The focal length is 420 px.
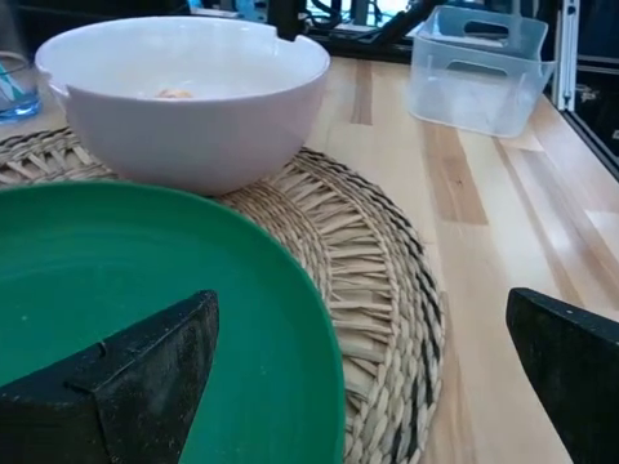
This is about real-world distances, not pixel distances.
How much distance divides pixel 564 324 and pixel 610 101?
2.261 ft

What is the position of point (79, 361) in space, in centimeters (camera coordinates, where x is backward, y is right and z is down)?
(-6.8, -3.7, 2.1)

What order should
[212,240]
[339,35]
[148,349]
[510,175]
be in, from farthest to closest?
[339,35]
[510,175]
[212,240]
[148,349]

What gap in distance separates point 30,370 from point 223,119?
0.15m

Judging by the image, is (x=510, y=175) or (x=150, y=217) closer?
(x=150, y=217)

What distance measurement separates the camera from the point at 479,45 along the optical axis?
55.0 centimetres

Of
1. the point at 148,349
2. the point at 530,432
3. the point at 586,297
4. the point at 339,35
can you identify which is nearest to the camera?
the point at 148,349

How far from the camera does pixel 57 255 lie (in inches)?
9.42

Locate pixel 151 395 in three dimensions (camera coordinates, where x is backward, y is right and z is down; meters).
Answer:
(-0.074, -0.028, 0.029)

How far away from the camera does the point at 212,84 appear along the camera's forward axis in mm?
365

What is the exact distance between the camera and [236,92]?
0.37m

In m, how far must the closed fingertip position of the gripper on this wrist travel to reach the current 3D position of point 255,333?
0.11

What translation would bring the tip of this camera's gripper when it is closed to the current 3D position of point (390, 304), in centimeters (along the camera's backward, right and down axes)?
(-13.9, 3.4, 2.3)

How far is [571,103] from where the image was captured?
51.6 cm

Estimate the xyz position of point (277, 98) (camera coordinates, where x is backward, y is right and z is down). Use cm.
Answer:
(-23.9, -1.8, -7.6)

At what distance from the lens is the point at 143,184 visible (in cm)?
24.8

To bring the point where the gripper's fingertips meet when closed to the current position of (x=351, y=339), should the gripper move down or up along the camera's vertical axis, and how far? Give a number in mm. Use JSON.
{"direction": "down", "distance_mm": 39}

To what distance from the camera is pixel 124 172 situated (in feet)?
0.86

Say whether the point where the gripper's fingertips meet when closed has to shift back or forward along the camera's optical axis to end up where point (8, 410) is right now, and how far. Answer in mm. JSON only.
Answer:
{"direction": "back", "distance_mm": 63}

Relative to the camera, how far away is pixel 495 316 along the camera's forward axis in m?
0.25

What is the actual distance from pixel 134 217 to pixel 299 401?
148 millimetres

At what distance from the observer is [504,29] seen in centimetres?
54.2

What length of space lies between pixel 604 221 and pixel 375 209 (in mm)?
194

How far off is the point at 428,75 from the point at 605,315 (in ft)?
0.93

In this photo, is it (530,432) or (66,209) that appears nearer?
(530,432)

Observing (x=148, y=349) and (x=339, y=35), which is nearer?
(x=148, y=349)

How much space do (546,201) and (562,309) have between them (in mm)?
304
